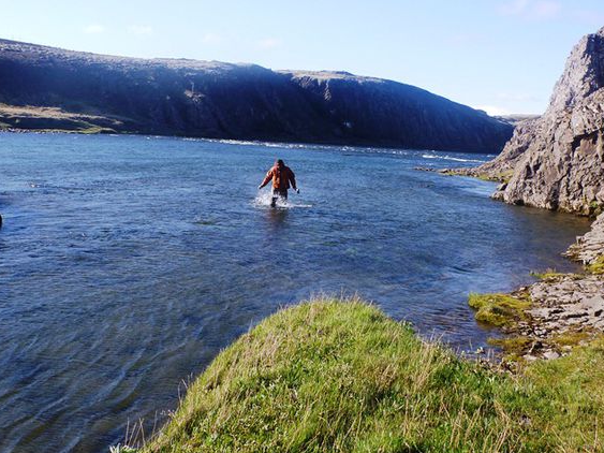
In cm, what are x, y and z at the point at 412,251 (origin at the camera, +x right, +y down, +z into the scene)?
(599, 137, 2688)

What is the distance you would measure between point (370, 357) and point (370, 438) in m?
2.95

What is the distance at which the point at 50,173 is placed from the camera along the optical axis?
46914 millimetres

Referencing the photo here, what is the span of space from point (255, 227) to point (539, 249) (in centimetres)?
1718

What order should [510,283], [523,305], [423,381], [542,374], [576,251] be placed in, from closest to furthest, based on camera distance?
1. [423,381]
2. [542,374]
3. [523,305]
4. [510,283]
5. [576,251]

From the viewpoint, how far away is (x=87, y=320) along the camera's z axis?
45.9 feet

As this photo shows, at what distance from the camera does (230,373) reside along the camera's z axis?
989cm

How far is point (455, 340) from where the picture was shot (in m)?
14.9

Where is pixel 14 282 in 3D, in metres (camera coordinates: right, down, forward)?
(-10.12, 1.98, 16.61)

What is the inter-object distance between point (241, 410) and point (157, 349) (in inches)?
217

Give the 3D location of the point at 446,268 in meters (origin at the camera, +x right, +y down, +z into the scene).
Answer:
(7.00, 2.05, 24.05)

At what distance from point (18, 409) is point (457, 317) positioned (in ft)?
44.1

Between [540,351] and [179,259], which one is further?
[179,259]

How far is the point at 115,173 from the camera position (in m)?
51.1

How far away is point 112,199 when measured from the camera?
3584cm

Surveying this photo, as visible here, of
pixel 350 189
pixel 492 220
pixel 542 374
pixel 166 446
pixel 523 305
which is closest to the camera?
pixel 166 446

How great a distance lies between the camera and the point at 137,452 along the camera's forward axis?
22.6 feet

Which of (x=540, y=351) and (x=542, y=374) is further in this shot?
(x=540, y=351)

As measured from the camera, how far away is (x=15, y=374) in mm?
10785

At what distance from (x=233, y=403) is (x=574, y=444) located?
5.22m

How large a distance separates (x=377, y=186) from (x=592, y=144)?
2276cm

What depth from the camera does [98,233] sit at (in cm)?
2488

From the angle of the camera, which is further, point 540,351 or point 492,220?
point 492,220
